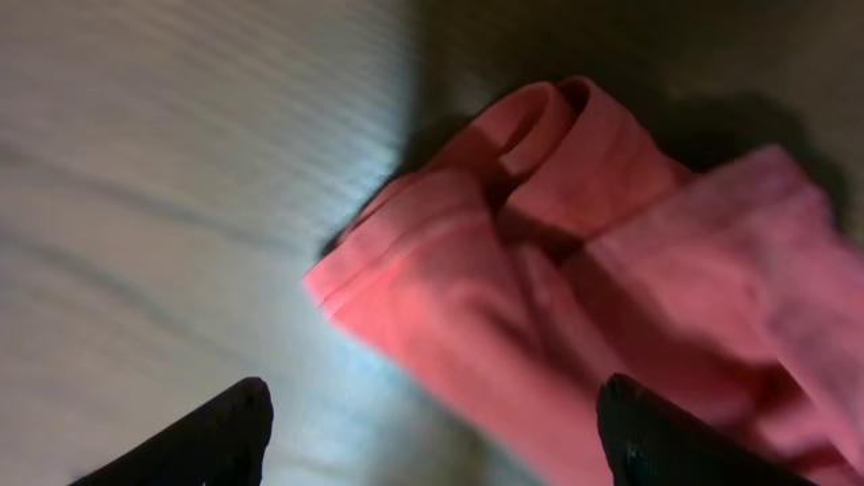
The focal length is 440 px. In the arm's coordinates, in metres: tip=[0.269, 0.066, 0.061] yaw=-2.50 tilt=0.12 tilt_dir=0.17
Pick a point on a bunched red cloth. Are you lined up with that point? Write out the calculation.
Bunched red cloth: at (594, 272)
Spot straight below the gripper: (444, 319)
Error right in the image ≈ 0.044 m
Error up in the image ≈ 0.009 m
Image right, in the arm's axes = (cos(yaw), sin(yaw)) = (cos(-2.50), sin(-2.50)) = (-0.801, -0.598)
Image up, in the arm's axes = (-sin(yaw), cos(yaw)) = (0.598, -0.801)
Move = error right × image right + error up × image up = 0.044 × (-0.801, -0.598) + 0.009 × (0.598, -0.801) = (-0.030, -0.034) m
Target = tip + move = (0.269, 0.066) + (-0.030, -0.034) = (0.239, 0.032) m
Length of the move = √((-0.030)² + (-0.034)²) = 0.045 m
Lined up (within 0.02 m)? 0.045 ≥ 0.02, so no
